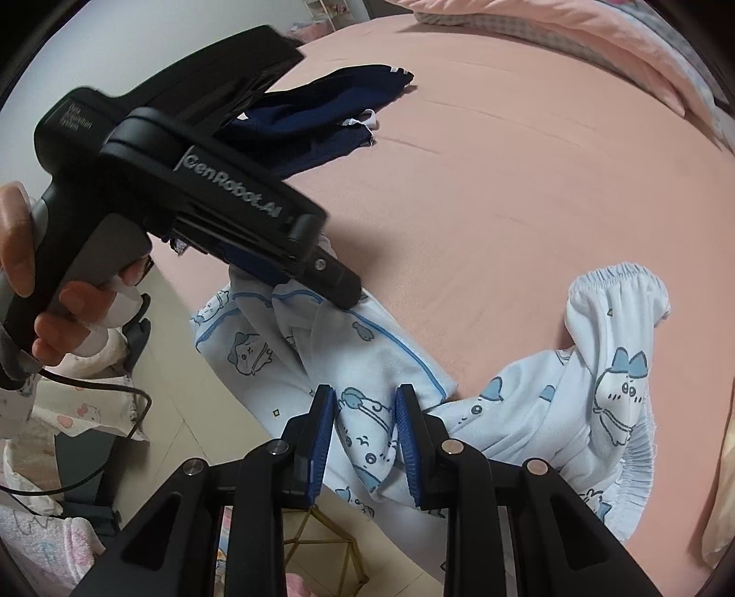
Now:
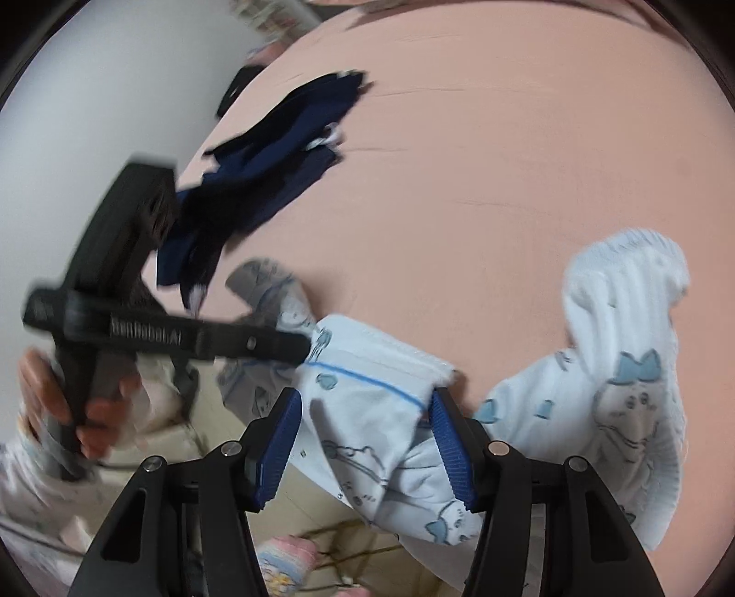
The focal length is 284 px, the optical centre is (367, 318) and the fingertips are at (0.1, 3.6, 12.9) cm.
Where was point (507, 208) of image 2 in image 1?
[526, 224]
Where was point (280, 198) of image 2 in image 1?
[302, 161]
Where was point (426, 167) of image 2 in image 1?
[455, 171]
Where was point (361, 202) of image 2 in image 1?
[387, 185]
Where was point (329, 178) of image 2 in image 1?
[357, 157]
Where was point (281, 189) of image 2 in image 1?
[306, 154]
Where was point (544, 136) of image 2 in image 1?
[568, 177]
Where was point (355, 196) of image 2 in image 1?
[381, 178]
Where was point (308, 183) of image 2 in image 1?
[334, 156]
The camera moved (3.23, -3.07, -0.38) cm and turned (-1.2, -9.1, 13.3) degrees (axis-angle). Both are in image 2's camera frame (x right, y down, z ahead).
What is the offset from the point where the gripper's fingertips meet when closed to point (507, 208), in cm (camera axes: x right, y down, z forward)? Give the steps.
Match in image 1: (526, 224)
Lens distortion: too large to triangulate
Depth ≈ 17.6 cm
Right of the camera ≈ 10.2 cm
Down from the camera ≈ -8.0 cm
Offset = (right, down, depth) - fingertips = (10.2, -8.0, 17.6) - (0.1, 3.6, 12.9) = (10.1, -11.6, 4.7) cm
If I closed now, would that point be between the fingertips? no
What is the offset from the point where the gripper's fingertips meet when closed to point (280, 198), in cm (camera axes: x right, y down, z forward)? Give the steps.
Match in image 1: (302, 161)
Lens distortion: too large to triangulate
Depth ≈ 29.5 cm
Right of the camera ≈ -10.0 cm
Down from the camera ≈ -13.9 cm
Offset = (right, down, depth) - fingertips = (-10.0, -13.9, 29.5) - (0.1, 3.6, 12.9) = (-10.1, -17.5, 16.6) cm
If I closed now, would that point be between the fingertips? no
